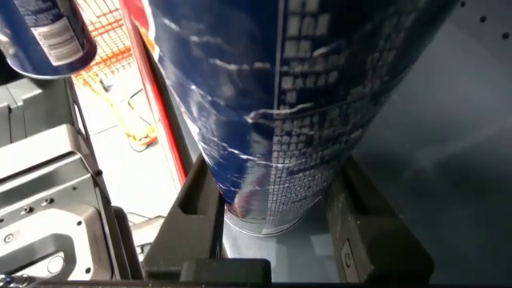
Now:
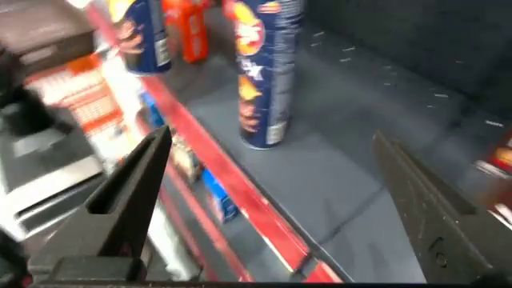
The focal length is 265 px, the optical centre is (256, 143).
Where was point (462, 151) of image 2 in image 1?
out of view
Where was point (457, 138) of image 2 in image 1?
out of view
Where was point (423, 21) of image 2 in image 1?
out of view
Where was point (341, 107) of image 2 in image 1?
[438, 142]
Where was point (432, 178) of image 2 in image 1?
on the gripper
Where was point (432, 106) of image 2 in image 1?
out of view
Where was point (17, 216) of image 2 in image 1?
out of view
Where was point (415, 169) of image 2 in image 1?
on the gripper
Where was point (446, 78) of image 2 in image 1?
out of view
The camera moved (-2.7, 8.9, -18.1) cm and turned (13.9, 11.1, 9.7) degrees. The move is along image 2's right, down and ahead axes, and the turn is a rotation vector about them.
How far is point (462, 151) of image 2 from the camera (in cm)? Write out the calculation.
Match in image 1: out of view, so can't triangulate
Depth by eye ≈ 35.7 cm
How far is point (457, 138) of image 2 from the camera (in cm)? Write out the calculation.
Match in image 1: out of view, so can't triangulate
Depth by eye ≈ 37.3 cm
